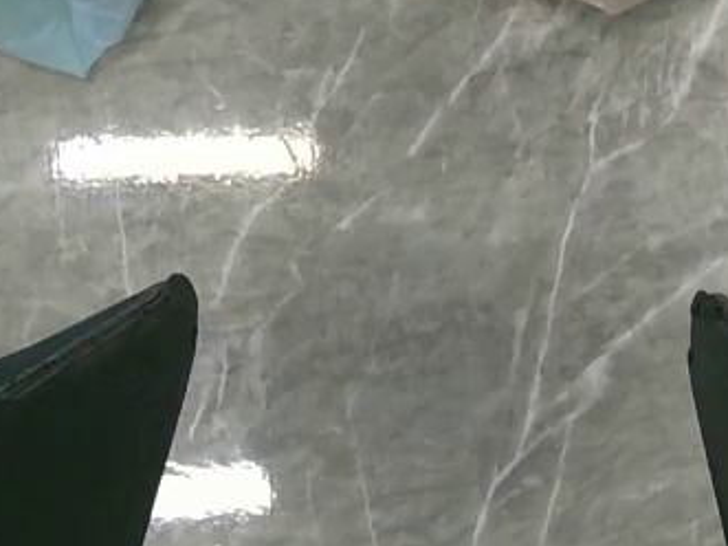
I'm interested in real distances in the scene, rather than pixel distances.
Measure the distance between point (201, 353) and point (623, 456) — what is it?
19.4 cm

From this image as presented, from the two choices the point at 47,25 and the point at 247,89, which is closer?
the point at 47,25

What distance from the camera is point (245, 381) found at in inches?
14.75

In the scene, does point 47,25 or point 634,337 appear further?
point 634,337

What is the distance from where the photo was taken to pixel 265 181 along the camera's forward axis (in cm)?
36.9

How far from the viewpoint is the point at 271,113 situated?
1.205 ft

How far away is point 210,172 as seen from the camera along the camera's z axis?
0.367 metres

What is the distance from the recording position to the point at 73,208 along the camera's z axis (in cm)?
36.4

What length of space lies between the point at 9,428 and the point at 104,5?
0.861 ft

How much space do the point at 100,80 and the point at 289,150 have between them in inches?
3.18

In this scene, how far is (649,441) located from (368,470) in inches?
5.11

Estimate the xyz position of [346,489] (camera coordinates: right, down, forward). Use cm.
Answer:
(-0.6, 9.2, 38.1)

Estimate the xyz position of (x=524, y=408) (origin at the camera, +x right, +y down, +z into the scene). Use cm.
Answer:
(7.2, 6.0, 38.6)

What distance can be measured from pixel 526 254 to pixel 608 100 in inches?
3.15

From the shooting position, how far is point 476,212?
0.378 m

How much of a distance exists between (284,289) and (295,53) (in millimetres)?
100

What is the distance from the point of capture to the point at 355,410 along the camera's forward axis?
0.379 metres

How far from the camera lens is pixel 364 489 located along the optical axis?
0.382 meters

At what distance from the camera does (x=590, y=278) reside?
0.384 metres

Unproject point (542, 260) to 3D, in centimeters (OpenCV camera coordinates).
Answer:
(8.0, -0.5, 38.2)
